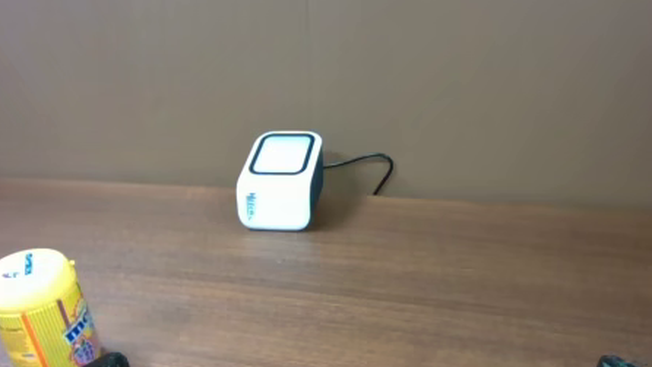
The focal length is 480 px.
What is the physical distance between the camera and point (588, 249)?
48.5 cm

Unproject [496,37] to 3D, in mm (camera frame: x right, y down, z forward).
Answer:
(203, -173, 553)

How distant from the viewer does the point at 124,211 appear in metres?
0.662

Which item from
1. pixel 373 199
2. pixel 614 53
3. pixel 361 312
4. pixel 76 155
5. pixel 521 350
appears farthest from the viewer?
pixel 76 155

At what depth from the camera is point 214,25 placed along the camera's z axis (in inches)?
25.36

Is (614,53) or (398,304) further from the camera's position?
(614,53)

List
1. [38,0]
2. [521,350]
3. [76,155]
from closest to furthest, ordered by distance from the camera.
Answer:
[521,350] < [38,0] < [76,155]

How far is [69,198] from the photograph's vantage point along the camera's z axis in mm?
723

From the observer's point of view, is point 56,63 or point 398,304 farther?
point 56,63

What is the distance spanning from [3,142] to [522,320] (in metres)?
0.838

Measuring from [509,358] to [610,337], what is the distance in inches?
3.57

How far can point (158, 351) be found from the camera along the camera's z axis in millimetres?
392

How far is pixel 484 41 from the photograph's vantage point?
0.559 metres

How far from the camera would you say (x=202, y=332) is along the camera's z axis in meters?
0.409

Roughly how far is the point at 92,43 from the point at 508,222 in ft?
2.028

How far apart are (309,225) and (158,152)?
0.304m

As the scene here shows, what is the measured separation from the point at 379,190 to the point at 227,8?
314 millimetres

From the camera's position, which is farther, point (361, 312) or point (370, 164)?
point (370, 164)

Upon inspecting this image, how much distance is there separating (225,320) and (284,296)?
59 mm

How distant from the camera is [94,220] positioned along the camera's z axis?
0.644 meters

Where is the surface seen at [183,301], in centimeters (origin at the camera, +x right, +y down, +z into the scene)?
(-13.3, 11.2, 45.3)

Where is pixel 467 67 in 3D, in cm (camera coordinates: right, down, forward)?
(17.4, -14.2, 57.6)

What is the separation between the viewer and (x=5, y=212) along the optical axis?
68.7 cm
